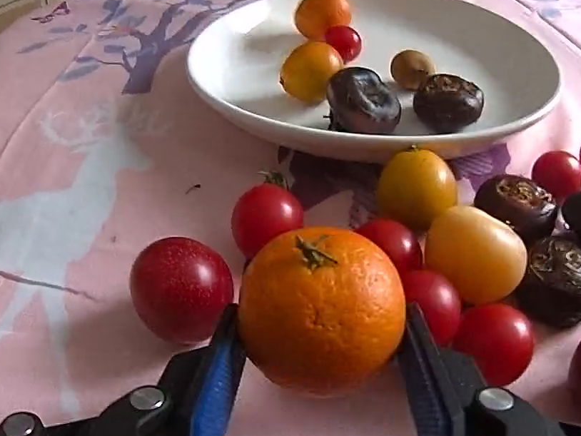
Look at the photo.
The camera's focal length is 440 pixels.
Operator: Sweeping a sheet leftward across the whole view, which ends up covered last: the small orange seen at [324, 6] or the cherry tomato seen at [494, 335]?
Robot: the small orange
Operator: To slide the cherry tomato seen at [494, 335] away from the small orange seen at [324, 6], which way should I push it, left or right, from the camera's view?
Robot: right
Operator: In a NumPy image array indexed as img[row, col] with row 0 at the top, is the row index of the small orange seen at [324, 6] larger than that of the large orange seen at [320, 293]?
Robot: no
